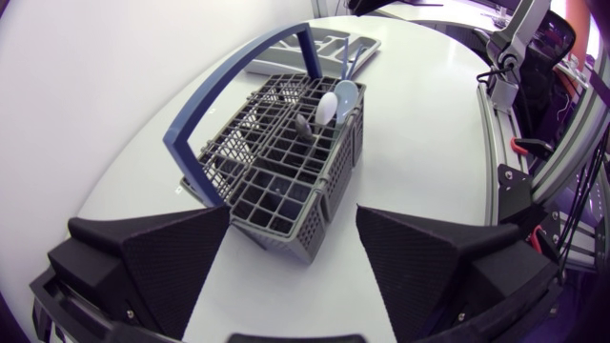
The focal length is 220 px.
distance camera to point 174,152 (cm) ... 12.8
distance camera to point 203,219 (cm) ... 7.8
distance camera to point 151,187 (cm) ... 39.5
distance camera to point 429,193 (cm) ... 26.9
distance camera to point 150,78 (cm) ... 56.2
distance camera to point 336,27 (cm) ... 76.4
